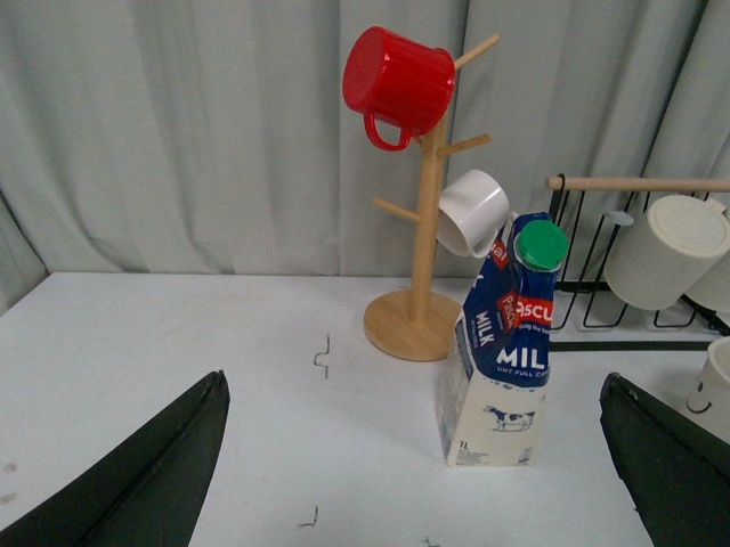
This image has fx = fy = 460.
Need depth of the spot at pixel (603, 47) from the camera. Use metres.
0.451 m
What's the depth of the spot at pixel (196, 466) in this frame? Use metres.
0.085 m
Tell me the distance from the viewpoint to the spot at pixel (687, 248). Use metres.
0.406 m
